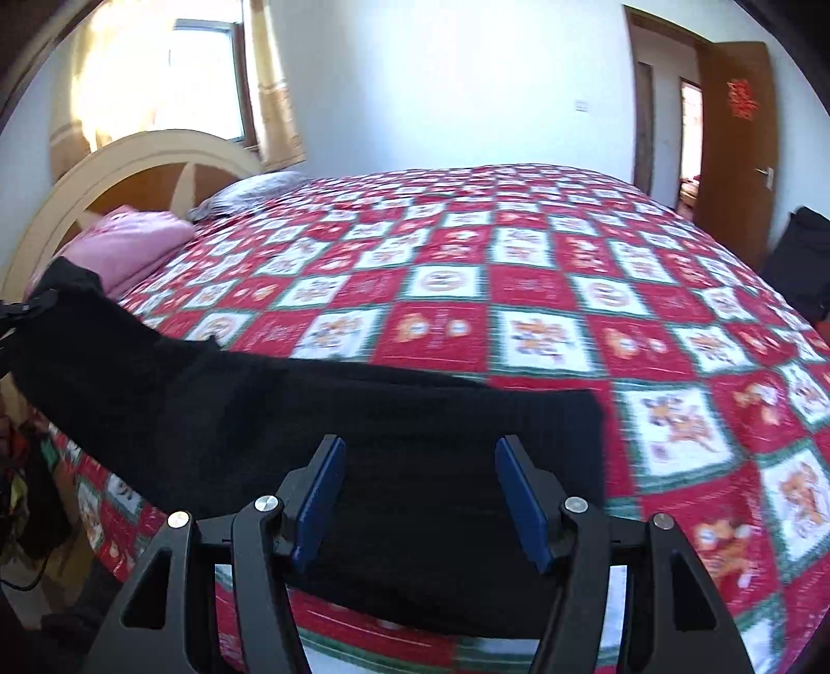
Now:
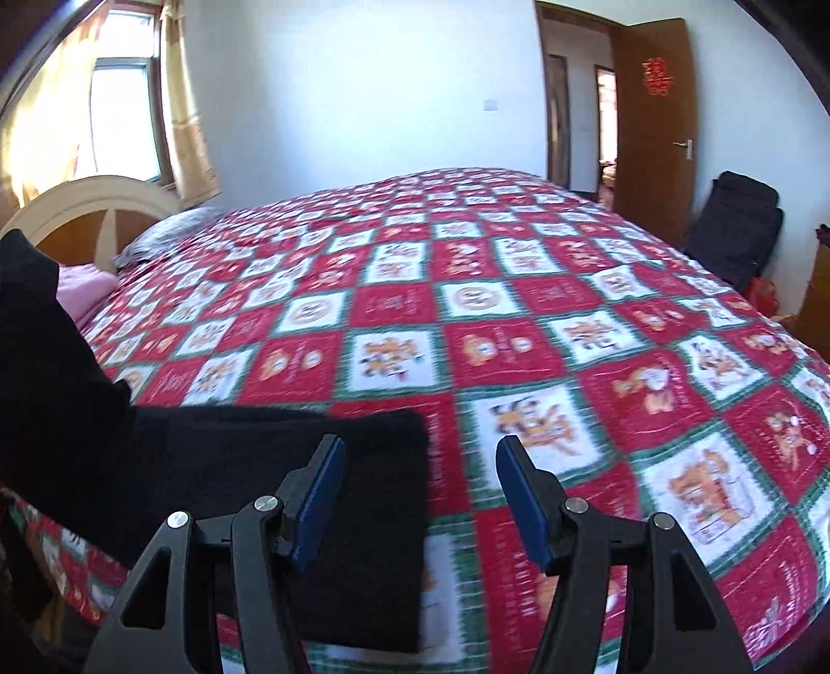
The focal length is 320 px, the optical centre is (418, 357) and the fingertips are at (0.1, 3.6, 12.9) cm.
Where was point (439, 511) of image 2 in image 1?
[611, 493]
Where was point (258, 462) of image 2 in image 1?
[425, 432]
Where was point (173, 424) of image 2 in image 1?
[287, 377]
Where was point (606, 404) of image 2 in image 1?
[731, 411]
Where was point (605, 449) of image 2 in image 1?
[734, 450]
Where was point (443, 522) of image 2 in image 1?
[614, 504]
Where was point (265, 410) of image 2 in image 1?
[416, 373]
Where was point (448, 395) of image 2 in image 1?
[605, 383]
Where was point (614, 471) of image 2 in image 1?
[743, 469]
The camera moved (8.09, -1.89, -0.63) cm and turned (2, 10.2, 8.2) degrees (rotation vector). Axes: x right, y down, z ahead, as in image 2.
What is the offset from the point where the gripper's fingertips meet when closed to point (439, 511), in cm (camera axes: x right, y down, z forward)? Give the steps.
Match in image 1: (611, 493)
Lens distortion: too large to triangulate
Estimated depth ≈ 16.8 cm
Right of the camera ≈ 1.2 cm
Down from the camera ≈ 8.9 cm
Offset = (right, down, depth) - fingertips = (1.2, 8.9, 16.8) - (0.1, 3.6, 12.9) = (1.1, 5.3, 3.9) cm
Between the fingers? no
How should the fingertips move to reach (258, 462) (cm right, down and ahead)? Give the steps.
Match in image 1: (425, 432)
Lens distortion: too large to triangulate
Estimated depth ≈ 19.0 cm
Right of the camera ≈ -10.9 cm
Down from the camera ≈ 7.2 cm
Offset = (right, down, depth) - fingertips = (-10.9, 7.2, 19.0) - (0.1, 3.6, 12.9) = (-11.0, 3.6, 6.1) cm
Between the fingers? no
